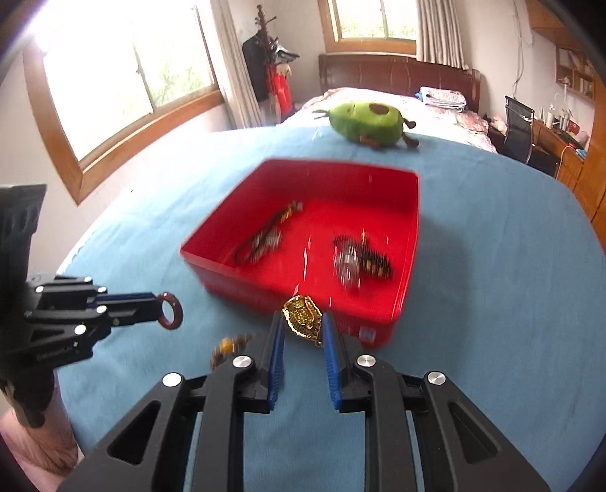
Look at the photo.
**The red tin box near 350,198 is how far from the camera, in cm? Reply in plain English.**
Its depth is about 36.8 cm.

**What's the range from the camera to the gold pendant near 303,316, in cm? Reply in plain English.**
12.6 cm or so.

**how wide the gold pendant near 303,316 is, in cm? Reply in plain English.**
I'd put it at 1.9 cm.

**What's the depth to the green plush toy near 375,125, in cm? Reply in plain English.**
The camera is 44.1 cm from the green plush toy near 375,125.

